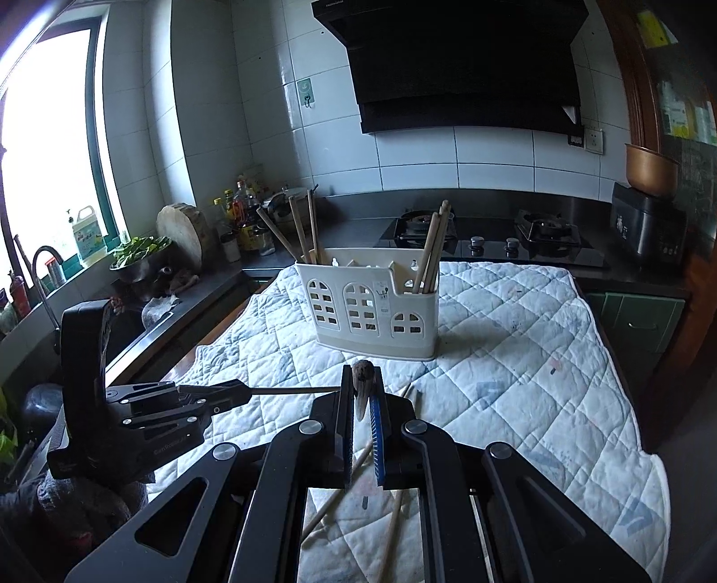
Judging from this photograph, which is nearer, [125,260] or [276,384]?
[276,384]

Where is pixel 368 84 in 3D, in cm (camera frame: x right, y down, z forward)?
(4.2, -83.0, 79.0)

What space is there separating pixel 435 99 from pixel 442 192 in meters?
0.383

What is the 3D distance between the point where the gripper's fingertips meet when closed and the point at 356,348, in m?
0.279

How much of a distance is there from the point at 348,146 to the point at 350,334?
3.183 feet

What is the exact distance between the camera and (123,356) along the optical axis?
1.738ft

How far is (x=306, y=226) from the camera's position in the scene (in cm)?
112.5

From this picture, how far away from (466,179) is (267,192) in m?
0.906

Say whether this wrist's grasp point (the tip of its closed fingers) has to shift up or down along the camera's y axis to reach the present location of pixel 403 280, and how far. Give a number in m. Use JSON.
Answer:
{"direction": "up", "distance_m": 0.071}

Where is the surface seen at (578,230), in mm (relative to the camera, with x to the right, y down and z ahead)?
(701, -237, 643)

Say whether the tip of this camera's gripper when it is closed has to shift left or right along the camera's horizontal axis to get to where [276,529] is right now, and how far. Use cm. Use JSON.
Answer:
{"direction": "left", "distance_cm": 1.7}

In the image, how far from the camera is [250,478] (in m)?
0.060

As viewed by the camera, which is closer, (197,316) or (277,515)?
(277,515)

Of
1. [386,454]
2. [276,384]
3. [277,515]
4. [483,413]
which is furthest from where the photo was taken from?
[276,384]

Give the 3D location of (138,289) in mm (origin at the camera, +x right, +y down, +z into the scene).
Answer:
(-820, -61, 795)

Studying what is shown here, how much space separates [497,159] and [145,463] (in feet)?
3.983

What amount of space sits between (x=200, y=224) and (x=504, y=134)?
1170 mm

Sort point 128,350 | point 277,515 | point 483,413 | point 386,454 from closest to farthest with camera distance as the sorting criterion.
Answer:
point 277,515 → point 386,454 → point 483,413 → point 128,350

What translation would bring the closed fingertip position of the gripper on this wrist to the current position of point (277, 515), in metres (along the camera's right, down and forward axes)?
(-0.018, 0.007, -0.086)

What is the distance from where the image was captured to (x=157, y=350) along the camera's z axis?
1.933 feet

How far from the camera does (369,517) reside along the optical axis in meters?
0.202

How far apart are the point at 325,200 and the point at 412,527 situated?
1.224 meters

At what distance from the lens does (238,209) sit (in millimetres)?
941

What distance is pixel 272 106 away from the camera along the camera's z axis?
1021 millimetres

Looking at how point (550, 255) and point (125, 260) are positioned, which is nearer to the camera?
point (550, 255)

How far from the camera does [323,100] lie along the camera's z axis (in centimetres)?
94.9

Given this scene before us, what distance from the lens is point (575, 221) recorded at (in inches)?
32.78
